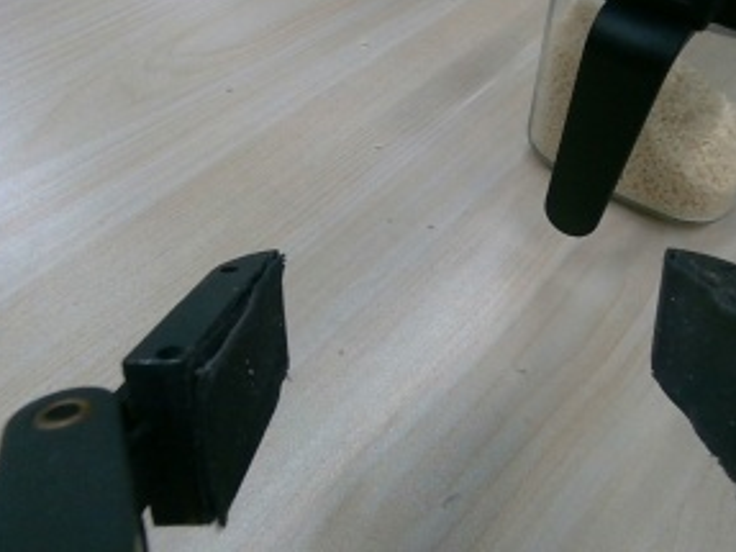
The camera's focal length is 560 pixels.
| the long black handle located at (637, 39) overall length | 6 centimeters |
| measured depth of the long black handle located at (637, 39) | 12 centimeters |
